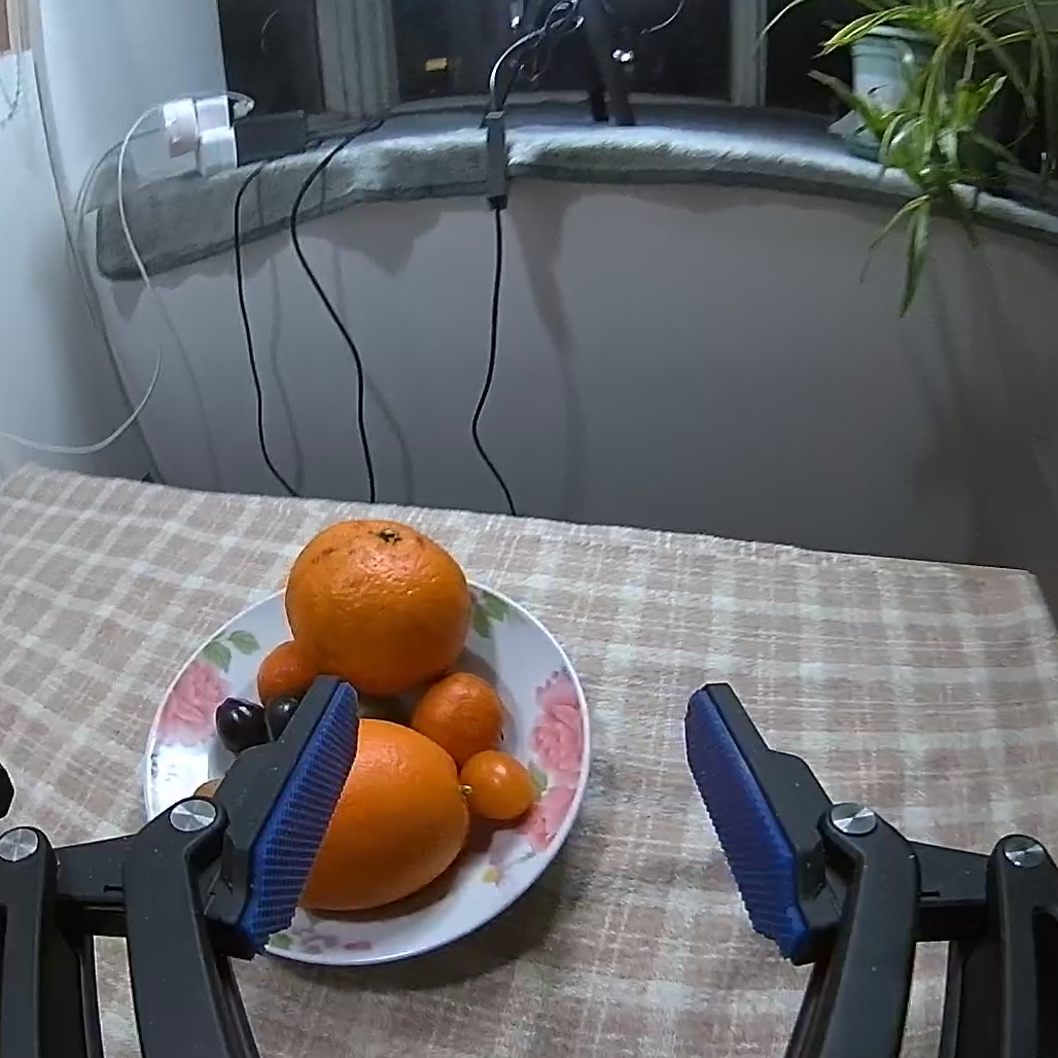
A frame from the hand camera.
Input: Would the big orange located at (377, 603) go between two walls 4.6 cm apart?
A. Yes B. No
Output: B
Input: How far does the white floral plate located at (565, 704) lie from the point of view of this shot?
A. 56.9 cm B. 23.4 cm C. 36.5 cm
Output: B
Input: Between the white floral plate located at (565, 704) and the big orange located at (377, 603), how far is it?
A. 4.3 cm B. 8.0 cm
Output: B
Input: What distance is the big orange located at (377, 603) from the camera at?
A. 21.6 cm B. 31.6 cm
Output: A
